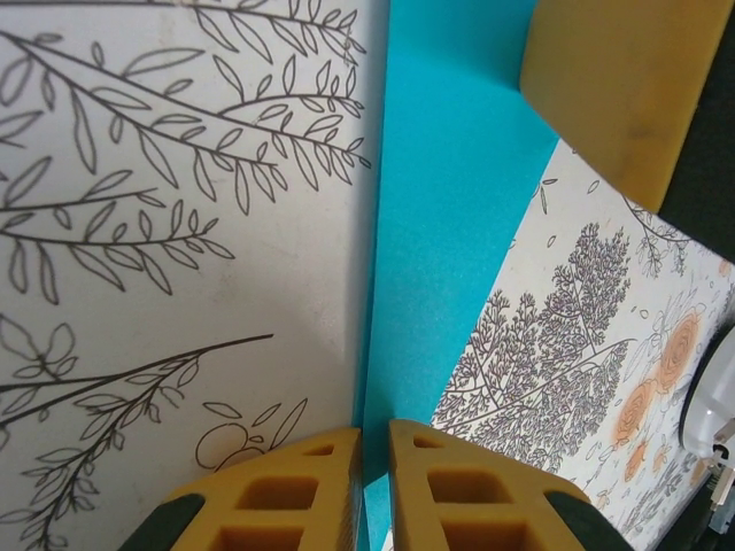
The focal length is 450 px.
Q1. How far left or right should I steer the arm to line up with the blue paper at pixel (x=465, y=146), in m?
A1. right by 0.017 m

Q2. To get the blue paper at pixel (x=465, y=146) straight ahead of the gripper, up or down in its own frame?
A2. up

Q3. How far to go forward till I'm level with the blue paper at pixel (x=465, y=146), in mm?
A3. about 18 mm

